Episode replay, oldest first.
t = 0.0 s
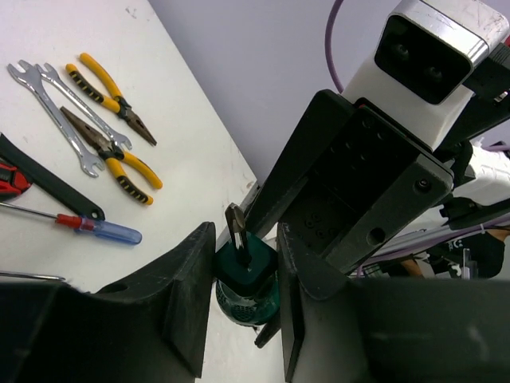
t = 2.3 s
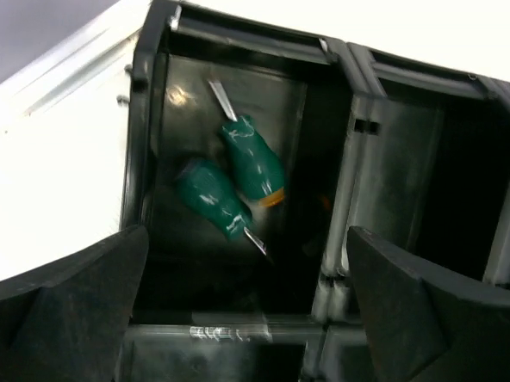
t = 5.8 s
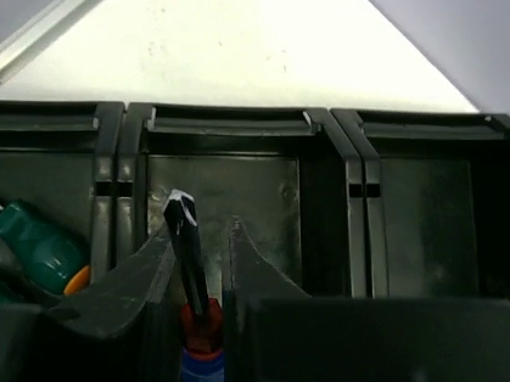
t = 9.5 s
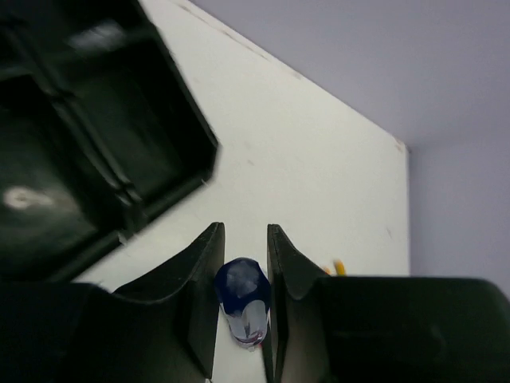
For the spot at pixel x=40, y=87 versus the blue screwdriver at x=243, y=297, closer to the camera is the blue screwdriver at x=243, y=297.
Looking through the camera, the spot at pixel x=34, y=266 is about 29 cm away.
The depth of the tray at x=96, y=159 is 26 cm.
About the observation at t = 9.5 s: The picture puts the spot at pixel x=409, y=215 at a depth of 80 cm.
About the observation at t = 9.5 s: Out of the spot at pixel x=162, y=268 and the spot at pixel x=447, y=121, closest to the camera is the spot at pixel x=162, y=268.
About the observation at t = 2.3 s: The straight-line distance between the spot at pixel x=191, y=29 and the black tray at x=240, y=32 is 3 cm.
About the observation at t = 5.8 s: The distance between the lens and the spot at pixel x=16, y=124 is 24 cm.
